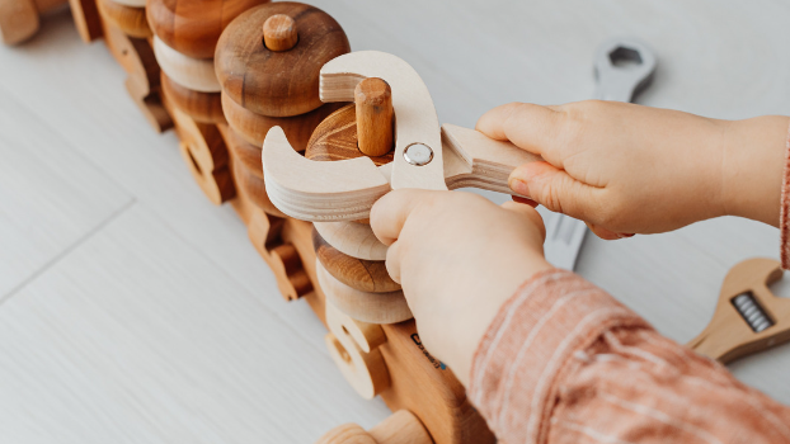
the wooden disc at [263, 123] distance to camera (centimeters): 35.4
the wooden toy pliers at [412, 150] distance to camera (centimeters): 31.2
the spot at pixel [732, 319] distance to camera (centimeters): 44.0
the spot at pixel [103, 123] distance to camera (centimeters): 49.1
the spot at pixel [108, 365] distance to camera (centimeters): 42.6
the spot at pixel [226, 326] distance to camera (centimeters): 44.2
